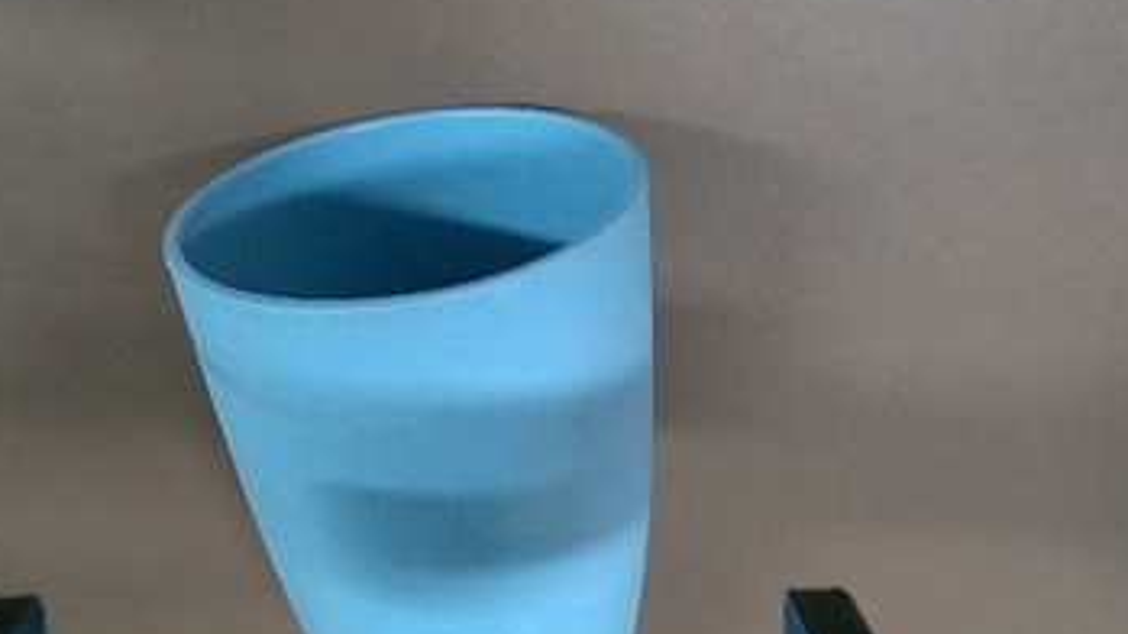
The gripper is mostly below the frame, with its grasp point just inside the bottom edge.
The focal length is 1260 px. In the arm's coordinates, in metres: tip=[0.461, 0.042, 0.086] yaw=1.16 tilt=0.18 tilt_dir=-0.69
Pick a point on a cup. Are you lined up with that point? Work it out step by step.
Cup: at (463, 528)
Where the gripper would land: (442, 482)
Error right in the picture: about 0.003 m
Error up in the picture: about -0.010 m
Picture right, in the arm's axes = (cos(yaw), sin(yaw)) = (cos(1.16), sin(1.16)) = (0.399, 0.917)
Picture up, in the arm's axes = (-sin(yaw), cos(yaw)) = (-0.917, 0.399)
Move = error right * picture right + error up * picture up = 0.003 * (0.399, 0.917) + (-0.010) * (-0.917, 0.399) = (0.010, -0.001) m
Goal = tip + move = (0.461, 0.042) + (0.010, -0.001) = (0.471, 0.041) m
Distance to move = sqrt(0.010^2 + (-0.001)^2) = 0.010 m
Lined up (within 0.02 m)? 0.010 < 0.02, so yes
